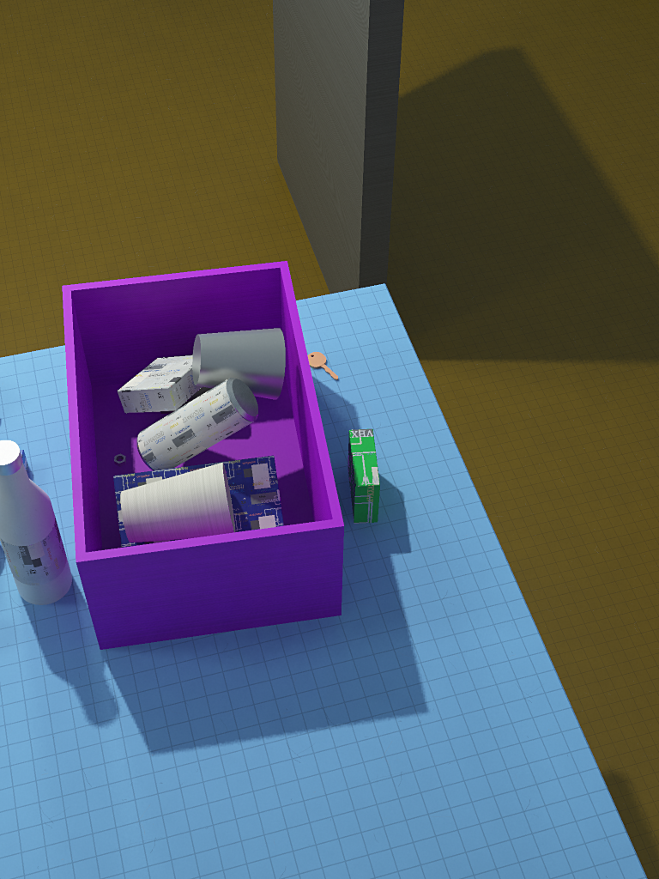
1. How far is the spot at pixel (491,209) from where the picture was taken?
That's 310 cm.
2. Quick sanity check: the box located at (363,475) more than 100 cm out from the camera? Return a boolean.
true
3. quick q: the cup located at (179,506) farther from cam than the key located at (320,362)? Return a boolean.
false
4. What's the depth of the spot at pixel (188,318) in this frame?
Around 147 cm.
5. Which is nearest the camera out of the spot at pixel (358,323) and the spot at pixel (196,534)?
The spot at pixel (196,534), by the look of it.
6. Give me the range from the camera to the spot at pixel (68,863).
The depth is 117 cm.
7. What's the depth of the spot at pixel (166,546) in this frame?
That's 119 cm.
